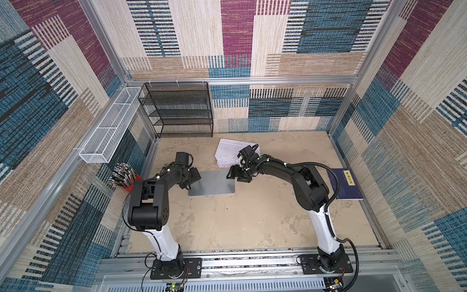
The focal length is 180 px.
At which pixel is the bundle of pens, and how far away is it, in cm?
(123, 175), 83.4 cm
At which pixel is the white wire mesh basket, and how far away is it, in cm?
(103, 142), 73.4 cm
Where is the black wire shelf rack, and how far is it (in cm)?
(174, 109), 112.0 cm
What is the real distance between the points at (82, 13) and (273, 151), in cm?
106.2
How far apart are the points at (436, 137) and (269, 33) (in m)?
0.718
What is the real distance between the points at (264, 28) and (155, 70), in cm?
55.4
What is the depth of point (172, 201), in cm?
95.0
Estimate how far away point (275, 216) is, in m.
0.885
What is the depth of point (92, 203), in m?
0.736
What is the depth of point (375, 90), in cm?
86.4
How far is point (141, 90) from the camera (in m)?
0.906
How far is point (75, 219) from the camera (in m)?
0.656
